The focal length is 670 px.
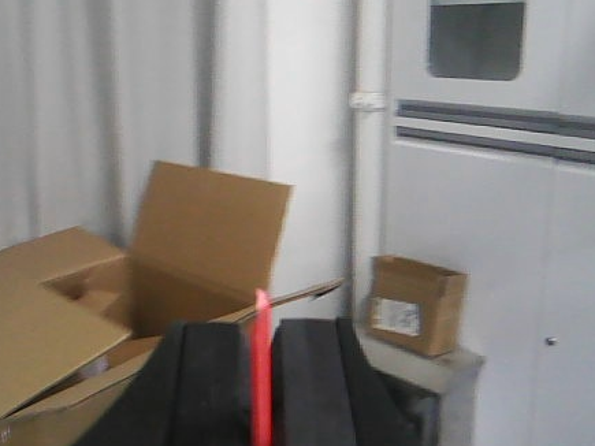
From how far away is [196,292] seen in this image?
4.150ft

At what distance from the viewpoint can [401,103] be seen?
1.626 m

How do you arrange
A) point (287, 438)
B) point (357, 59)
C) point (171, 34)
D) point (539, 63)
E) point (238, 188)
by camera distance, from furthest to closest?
point (357, 59) > point (171, 34) > point (539, 63) > point (238, 188) > point (287, 438)

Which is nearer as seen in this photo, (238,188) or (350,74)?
(238,188)

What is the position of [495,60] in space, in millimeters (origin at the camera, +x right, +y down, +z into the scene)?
(413, -340, 1428)

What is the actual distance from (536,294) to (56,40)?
3.726 feet

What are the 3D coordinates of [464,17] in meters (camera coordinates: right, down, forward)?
(0.357, -0.443, 1.459)

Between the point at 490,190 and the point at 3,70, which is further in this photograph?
the point at 490,190

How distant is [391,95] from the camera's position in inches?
64.54

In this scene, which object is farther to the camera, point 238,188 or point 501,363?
point 501,363

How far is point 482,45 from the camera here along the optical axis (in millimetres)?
1443

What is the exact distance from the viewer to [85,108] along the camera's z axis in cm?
143.5

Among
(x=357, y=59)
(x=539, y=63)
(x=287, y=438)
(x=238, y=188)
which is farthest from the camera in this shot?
(x=357, y=59)

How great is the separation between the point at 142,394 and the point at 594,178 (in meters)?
1.373

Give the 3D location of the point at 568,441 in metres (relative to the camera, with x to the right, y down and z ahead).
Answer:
(0.572, 0.461, 1.499)

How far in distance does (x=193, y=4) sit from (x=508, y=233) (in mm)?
858

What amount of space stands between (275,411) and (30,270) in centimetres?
132.7

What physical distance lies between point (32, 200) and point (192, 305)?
1.432 feet

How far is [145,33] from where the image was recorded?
1.436 m

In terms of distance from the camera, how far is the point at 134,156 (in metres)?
1.477

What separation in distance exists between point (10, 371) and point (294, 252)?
0.985 metres

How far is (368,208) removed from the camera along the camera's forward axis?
1765 mm

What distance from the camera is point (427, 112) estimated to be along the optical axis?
5.192 feet
